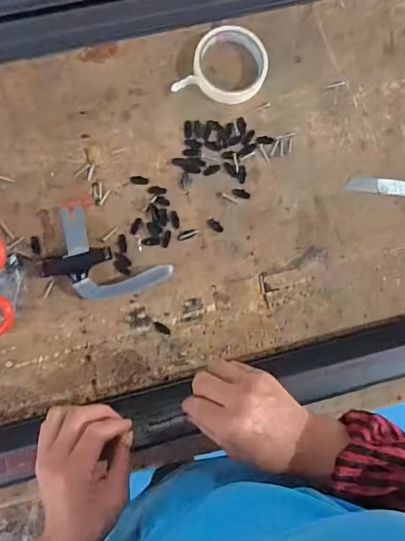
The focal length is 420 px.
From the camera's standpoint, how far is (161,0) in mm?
551

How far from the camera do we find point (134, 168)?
531mm

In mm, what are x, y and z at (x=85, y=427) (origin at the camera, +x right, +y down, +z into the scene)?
(-108, 145, 374)

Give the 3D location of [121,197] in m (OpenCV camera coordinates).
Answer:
(-0.102, -0.091, 0.525)

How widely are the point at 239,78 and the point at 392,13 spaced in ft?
0.73

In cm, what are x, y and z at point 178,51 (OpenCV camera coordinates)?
(-3.1, -27.8, 55.5)

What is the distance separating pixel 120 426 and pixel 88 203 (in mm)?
272

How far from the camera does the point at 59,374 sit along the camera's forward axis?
1.622 feet

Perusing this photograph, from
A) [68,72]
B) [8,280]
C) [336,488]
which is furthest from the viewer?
[68,72]

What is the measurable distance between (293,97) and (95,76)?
0.25 m

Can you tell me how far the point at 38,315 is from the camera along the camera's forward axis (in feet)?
1.62

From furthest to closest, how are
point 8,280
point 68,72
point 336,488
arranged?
point 68,72 → point 8,280 → point 336,488

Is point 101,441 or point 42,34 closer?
point 101,441

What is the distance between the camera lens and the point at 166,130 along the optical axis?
0.54 meters

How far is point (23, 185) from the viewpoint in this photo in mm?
515

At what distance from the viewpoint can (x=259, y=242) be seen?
54.2 centimetres

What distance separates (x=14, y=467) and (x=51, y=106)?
0.42m

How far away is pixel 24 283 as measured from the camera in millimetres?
490

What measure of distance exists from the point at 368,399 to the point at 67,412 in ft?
1.21

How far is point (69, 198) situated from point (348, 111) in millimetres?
376

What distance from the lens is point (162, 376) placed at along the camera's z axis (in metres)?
0.51

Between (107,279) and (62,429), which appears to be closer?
(62,429)
